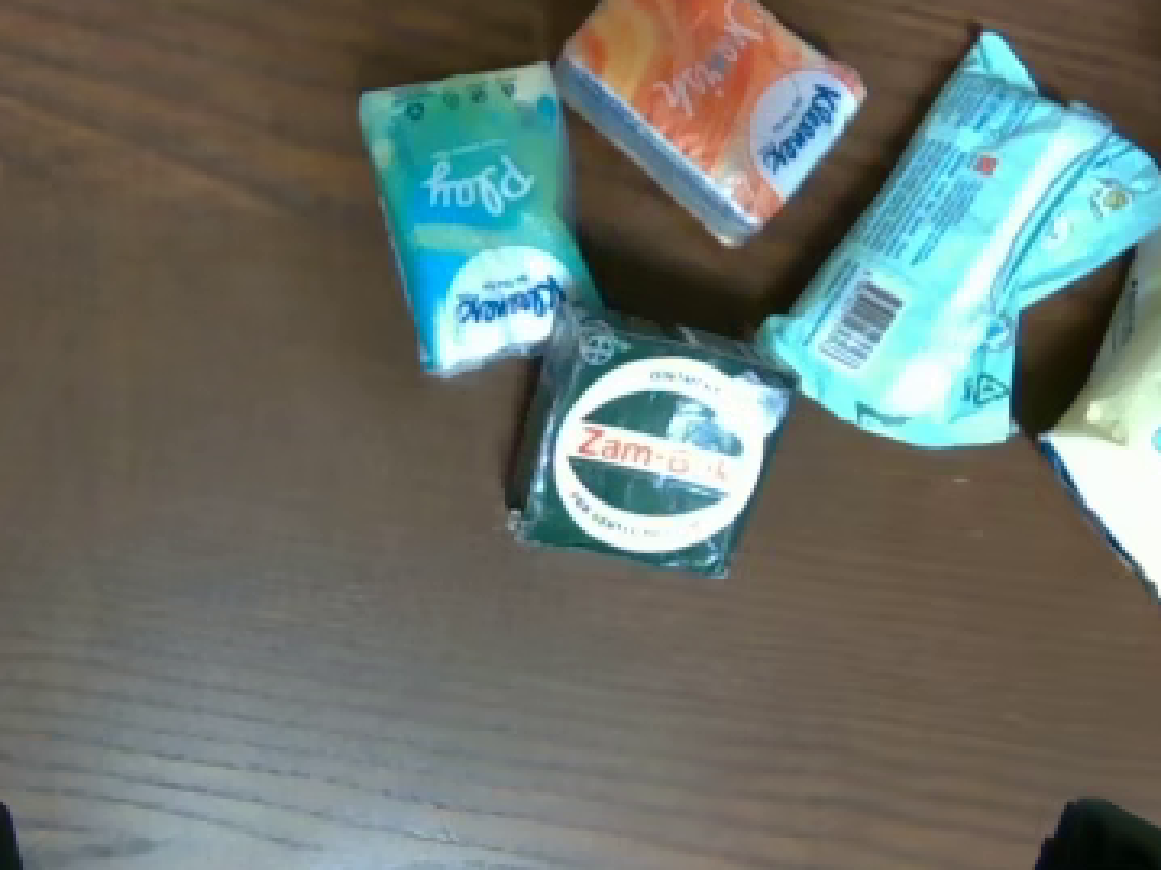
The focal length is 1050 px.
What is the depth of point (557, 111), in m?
0.280
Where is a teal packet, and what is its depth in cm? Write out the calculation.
Location: (1023, 195)
Endpoints: (856, 422), (1089, 112)
Size in pixels = sqrt((1089 - 856)**2 + (422 - 112)**2) = 388 px
Actual size ~ 10.7 cm
Distance = focal length * actual size / size in pixels = 1050 * 10.7 / 388 = 29.0 cm
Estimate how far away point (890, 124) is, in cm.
32.4
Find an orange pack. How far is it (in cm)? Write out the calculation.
Location: (722, 101)
Endpoints: (605, 1), (810, 174)
Size in pixels = sqrt((810 - 605)**2 + (174 - 1)**2) = 268 px
Actual size ~ 7.3 cm
Distance = focal length * actual size / size in pixels = 1050 * 7.3 / 268 = 28.6 cm
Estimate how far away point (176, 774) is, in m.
0.297
